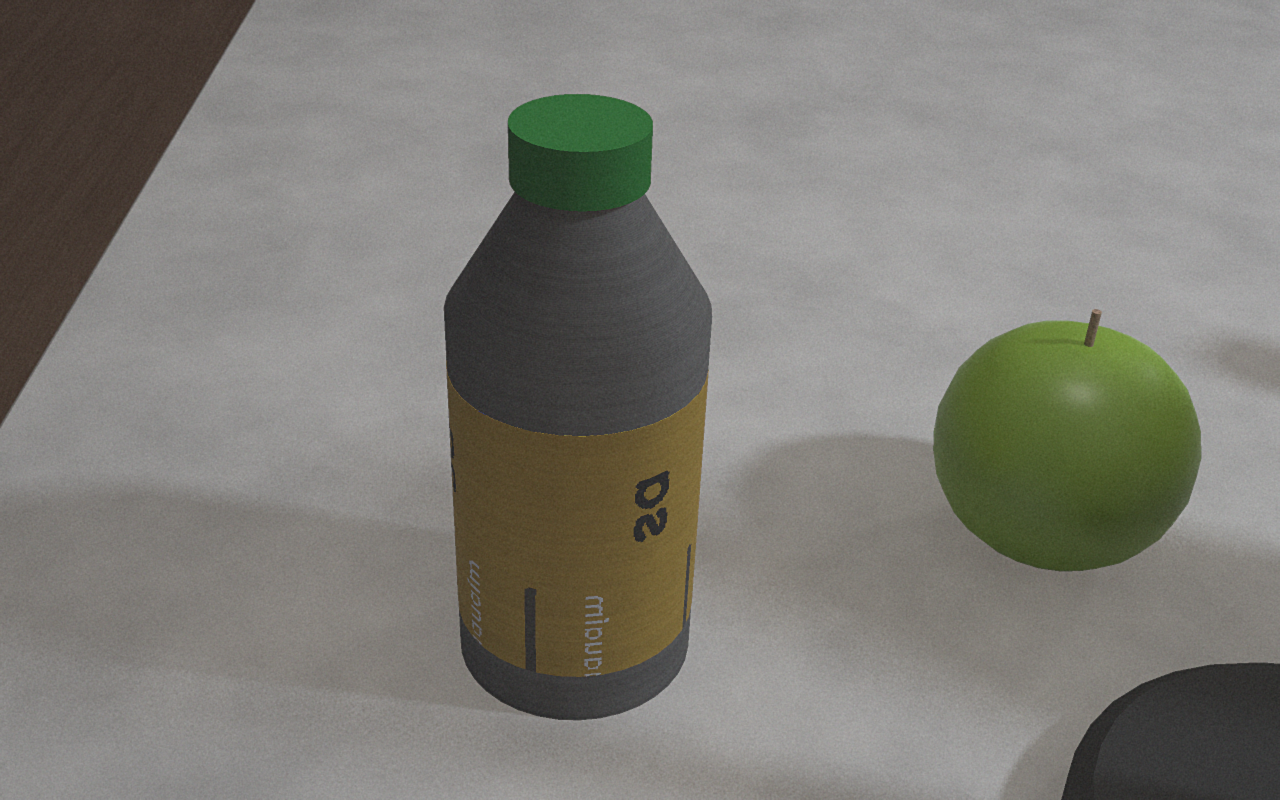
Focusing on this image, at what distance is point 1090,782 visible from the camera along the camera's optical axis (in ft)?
1.030

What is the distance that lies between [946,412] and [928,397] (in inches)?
3.29

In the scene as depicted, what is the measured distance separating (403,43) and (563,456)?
48.1cm

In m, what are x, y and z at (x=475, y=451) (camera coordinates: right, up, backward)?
(-0.036, -0.011, -0.313)

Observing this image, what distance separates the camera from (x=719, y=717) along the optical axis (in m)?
0.350

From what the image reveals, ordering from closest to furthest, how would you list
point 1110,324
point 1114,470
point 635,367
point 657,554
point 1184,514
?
1. point 635,367
2. point 657,554
3. point 1114,470
4. point 1184,514
5. point 1110,324

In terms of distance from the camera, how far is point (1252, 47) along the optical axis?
76.7cm

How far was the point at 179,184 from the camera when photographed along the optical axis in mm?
584

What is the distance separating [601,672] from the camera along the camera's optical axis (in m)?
0.339

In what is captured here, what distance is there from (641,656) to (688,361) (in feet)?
0.265

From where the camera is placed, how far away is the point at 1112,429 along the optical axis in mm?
360

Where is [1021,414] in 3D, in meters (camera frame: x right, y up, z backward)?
(0.099, -0.004, -0.366)

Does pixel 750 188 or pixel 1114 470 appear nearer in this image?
pixel 1114 470

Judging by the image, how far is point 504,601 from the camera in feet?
1.087

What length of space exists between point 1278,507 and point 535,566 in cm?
24.2

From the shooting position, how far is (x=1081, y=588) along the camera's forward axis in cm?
39.4

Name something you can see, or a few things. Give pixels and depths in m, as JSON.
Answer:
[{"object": "bottle", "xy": [576, 422], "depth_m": 0.297}]

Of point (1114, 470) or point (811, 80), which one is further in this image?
point (811, 80)
